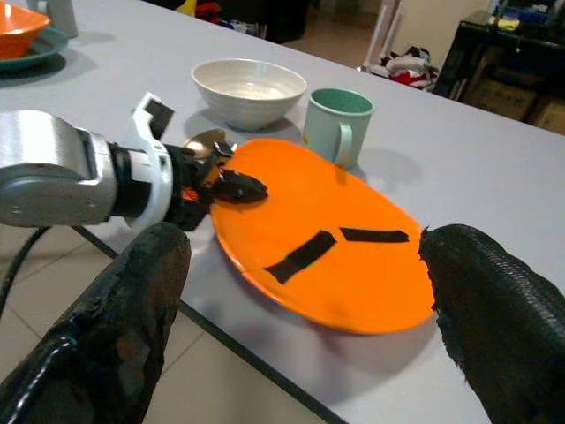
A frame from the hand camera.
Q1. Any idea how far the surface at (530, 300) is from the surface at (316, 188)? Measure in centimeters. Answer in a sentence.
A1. distance from the surface at (530, 300) to the surface at (316, 188) is roughly 32 centimeters

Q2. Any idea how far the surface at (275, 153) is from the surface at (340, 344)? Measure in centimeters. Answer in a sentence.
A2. distance from the surface at (275, 153) to the surface at (340, 344) is roughly 21 centimeters

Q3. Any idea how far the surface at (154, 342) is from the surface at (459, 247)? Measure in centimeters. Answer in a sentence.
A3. distance from the surface at (154, 342) to the surface at (459, 247) is roughly 7 centimeters

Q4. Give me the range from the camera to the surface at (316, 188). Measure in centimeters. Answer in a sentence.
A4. From the look of it, the surface at (316, 188) is 38 centimeters from the camera.

